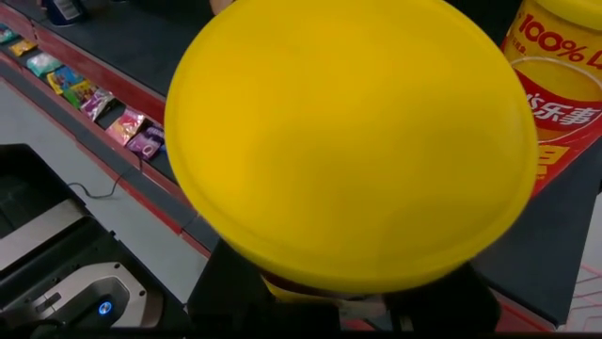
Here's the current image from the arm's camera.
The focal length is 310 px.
How far is the surface at (x=527, y=271) from me, looking through this camera?
10 in
nearer the camera? the surface at (x=66, y=121) or the surface at (x=153, y=247)
the surface at (x=153, y=247)
What's the z-distance of the surface at (x=22, y=308) from the camera?
15 in
